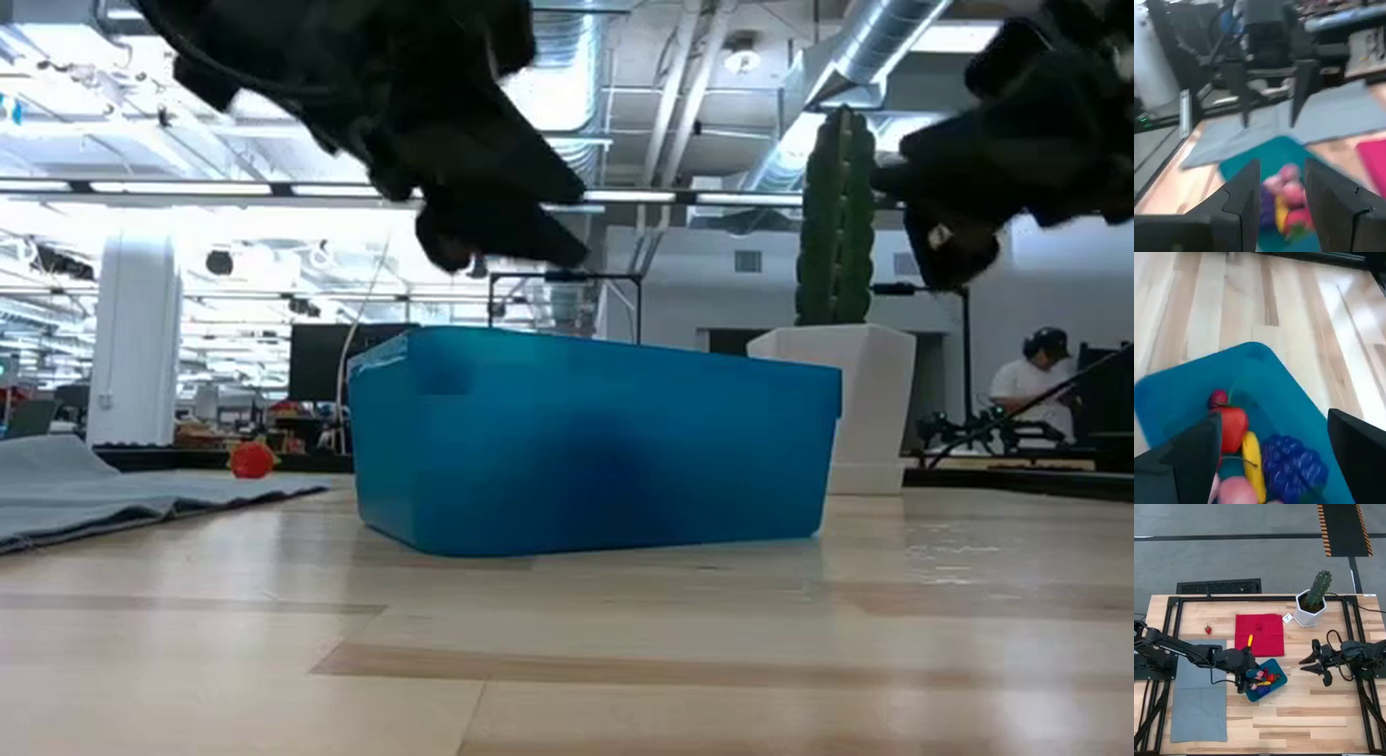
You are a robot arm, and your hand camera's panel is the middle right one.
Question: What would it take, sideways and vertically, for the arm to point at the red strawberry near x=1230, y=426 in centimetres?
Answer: left by 3.1; down by 5.1

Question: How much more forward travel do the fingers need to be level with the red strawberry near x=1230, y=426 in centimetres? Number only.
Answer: 7.6

